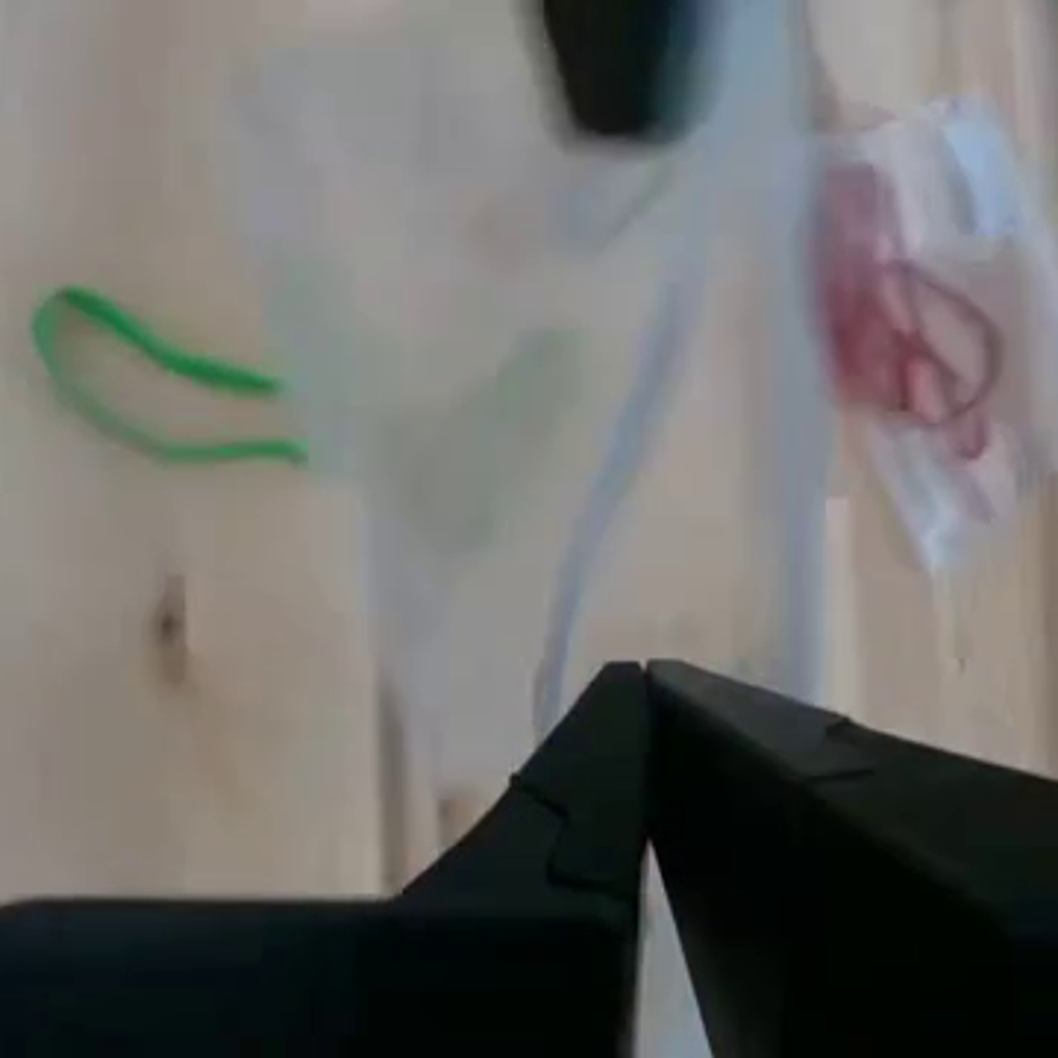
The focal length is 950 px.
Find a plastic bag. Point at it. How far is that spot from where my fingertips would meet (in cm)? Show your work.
Where the fingertips would meet: pixel (640, 698), depth ≈ 10.9 cm
Plastic bag: pixel (965, 365), depth ≈ 37.9 cm
Forward = object depth − fingertip depth = 37.9 − 10.9 = 27.0 cm
Right of the fingertips ≈ 15.6 cm
Down from the fingertips ≈ -8.7 cm
Total distance = √(forward² + right² + down²) = √(27.0² + 15.6² + (-8.7)²) = 32.4 cm
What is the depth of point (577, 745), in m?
0.080
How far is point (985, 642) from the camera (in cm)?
36.8
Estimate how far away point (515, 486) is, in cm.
27.1
